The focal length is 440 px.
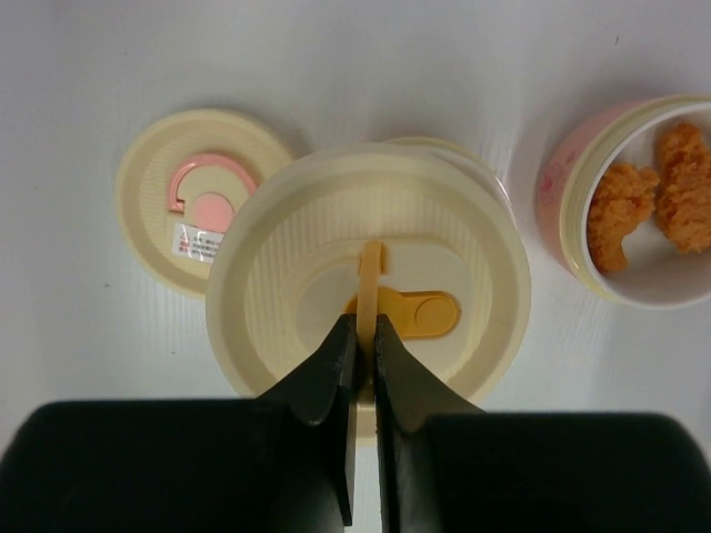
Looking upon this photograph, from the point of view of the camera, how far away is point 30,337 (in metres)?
0.30

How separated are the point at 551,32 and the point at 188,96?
208 mm

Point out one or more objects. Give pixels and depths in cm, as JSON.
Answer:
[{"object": "pink bowl", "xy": [556, 189], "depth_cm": 24.0}]

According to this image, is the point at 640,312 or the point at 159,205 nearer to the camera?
the point at 159,205

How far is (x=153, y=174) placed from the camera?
9.81 inches

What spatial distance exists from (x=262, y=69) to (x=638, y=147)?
220 mm

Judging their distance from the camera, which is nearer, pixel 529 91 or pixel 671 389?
pixel 529 91

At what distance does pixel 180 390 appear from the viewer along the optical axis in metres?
0.32

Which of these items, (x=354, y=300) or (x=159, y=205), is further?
(x=159, y=205)

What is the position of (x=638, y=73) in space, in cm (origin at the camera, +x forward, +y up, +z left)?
(24.8, 11.2, -16.0)

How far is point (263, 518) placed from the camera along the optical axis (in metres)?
0.03

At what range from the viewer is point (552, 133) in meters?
0.26

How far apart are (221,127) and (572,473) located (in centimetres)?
24.6

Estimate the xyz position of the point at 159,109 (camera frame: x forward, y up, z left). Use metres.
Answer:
(0.249, 0.091, 0.117)

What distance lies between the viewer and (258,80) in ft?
0.80

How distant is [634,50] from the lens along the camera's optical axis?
24.4cm

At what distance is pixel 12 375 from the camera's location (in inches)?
12.10

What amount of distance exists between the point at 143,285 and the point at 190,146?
0.10 metres
